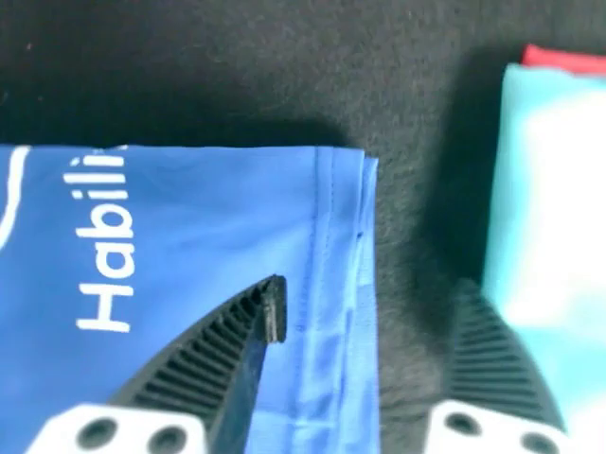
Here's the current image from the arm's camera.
the point at 365,57 camera range	0.163 metres
camera depth of the point at 406,253	0.174 metres
depth reading for the point at 197,358	0.093 metres
the point at 97,429 camera range	0.075 metres
the point at 169,191 distance to camera	0.166 metres
3D distance between the point at 167,261 and the point at 197,358	0.083 metres
distance camera to the point at 167,261	0.170 metres
camera depth of the point at 248,213	0.165 metres
